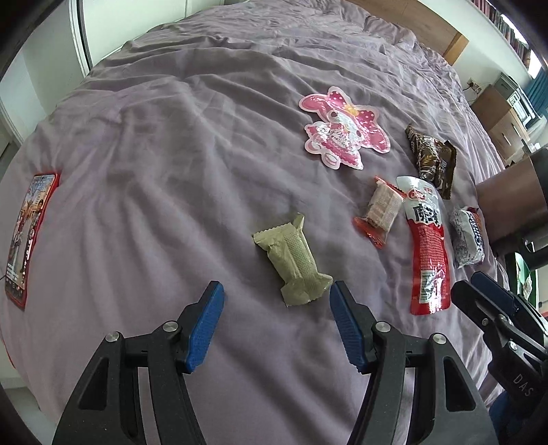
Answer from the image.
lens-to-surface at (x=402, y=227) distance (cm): 17.2
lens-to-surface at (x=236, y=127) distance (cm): 16.9
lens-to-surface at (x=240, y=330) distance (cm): 12.2
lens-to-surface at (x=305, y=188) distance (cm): 16.1
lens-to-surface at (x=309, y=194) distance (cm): 16.1
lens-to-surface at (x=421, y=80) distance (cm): 37.5
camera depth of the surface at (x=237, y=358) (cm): 11.4
